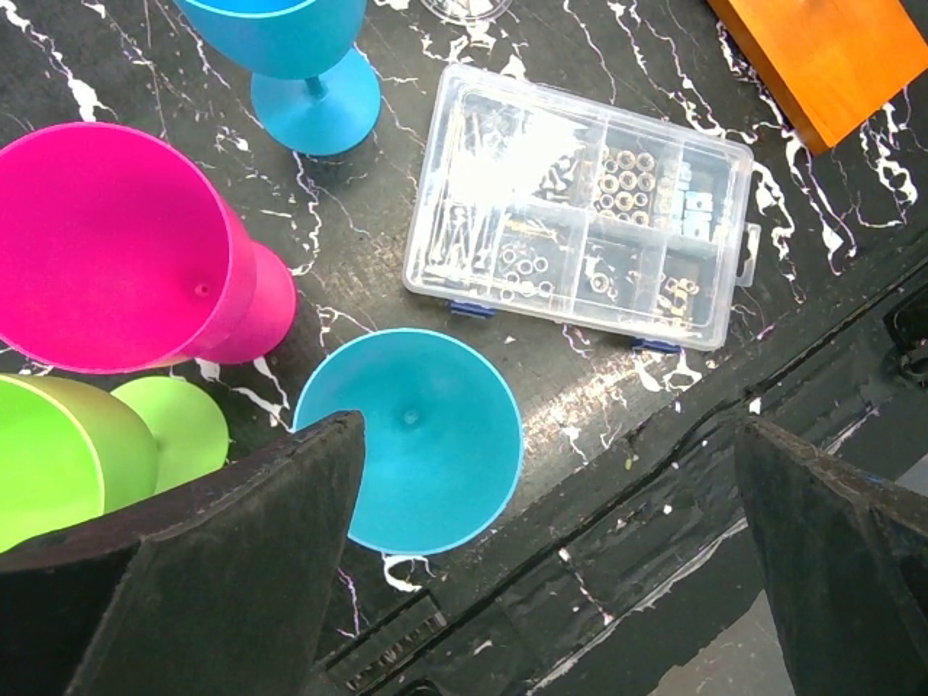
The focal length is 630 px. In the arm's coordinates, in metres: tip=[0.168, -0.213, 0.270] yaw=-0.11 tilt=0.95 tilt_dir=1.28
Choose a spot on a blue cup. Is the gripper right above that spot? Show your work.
Blue cup: pixel (408, 376)
Spot straight below the gripper: (486, 410)
Offset right in the image ≈ -0.031 m
Offset up in the image ≈ 0.014 m
Image right, in the arm's axes = (cos(yaw), sin(yaw)) = (cos(-0.11), sin(-0.11)) = (0.994, -0.110)
Image up, in the arm's axes = (-sin(yaw), cos(yaw)) = (0.110, 0.994)
Move = offset right * image right + offset up * image up = -0.031 * (0.994, -0.110) + 0.014 * (0.110, 0.994) = (-0.029, 0.017) m
Target = tip + move = (0.168, -0.213) + (-0.029, 0.017) = (0.139, -0.196) m
Distance to move = sqrt((-0.029)^2 + 0.017^2) = 0.034 m
Lined up (within 0.02 m)? 0.034 >= 0.02, so no
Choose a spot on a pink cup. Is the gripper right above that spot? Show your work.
Pink cup: pixel (118, 279)
Spot straight below the gripper: (486, 410)
Offset right in the image ≈ -0.155 m
Offset up in the image ≈ 0.056 m
Image right, in the arm's axes = (cos(yaw), sin(yaw)) = (cos(-0.11), sin(-0.11)) = (0.994, -0.110)
Image up, in the arm's axes = (-sin(yaw), cos(yaw)) = (0.110, 0.994)
Move = offset right * image right + offset up * image up = -0.155 * (0.994, -0.110) + 0.056 * (0.110, 0.994) = (-0.148, 0.073) m
Target = tip + move = (0.168, -0.213) + (-0.148, 0.073) = (0.020, -0.140) m
Distance to move = sqrt((-0.148)^2 + 0.073^2) = 0.165 m
Lined up (within 0.02 m)? 0.165 >= 0.02, so no
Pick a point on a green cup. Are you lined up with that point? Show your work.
Green cup: pixel (54, 445)
Spot straight below the gripper: (486, 410)
Offset right in the image ≈ -0.161 m
Offset up in the image ≈ -0.013 m
Image right, in the arm's axes = (cos(yaw), sin(yaw)) = (cos(-0.11), sin(-0.11)) = (0.994, -0.110)
Image up, in the arm's axes = (-sin(yaw), cos(yaw)) = (0.110, 0.994)
Move = offset right * image right + offset up * image up = -0.161 * (0.994, -0.110) + (-0.013) * (0.110, 0.994) = (-0.161, 0.005) m
Target = tip + move = (0.168, -0.213) + (-0.161, 0.005) = (0.007, -0.208) m
Distance to move = sqrt((-0.161)^2 + 0.005^2) = 0.161 m
Lined up (within 0.02 m)? 0.161 >= 0.02, so no
